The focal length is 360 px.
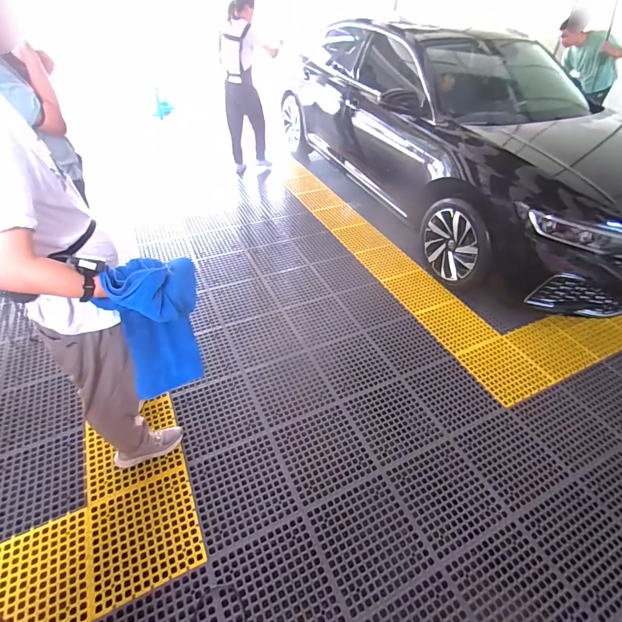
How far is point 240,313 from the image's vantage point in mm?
2453

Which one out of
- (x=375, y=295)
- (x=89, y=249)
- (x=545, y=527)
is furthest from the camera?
(x=375, y=295)

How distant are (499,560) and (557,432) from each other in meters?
0.877

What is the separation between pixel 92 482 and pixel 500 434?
2.031 meters

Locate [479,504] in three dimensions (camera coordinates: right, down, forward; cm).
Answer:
(77.5, 89.0, 164.0)

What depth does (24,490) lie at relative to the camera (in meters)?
1.549

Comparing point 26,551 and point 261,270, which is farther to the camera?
point 261,270

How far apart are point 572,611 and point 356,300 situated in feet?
6.240

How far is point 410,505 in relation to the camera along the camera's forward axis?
157.0 centimetres

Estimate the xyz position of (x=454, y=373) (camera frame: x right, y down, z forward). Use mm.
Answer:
(879, 387, 2193)

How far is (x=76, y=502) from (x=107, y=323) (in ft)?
3.192

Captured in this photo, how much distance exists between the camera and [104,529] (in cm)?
146.0

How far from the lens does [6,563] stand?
1.360 meters

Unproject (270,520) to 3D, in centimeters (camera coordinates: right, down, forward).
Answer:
(-17.0, 87.9, 149.9)

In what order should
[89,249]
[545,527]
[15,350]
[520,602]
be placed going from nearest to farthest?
[89,249] → [520,602] → [545,527] → [15,350]

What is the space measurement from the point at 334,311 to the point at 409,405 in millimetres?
860

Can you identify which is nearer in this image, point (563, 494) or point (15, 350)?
point (563, 494)

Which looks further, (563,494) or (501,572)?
(563,494)

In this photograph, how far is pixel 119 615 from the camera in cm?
126.7

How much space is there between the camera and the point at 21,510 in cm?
149.2

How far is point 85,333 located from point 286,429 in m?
1.057

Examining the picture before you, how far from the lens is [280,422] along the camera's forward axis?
71.39 inches

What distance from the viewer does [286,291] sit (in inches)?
104.91
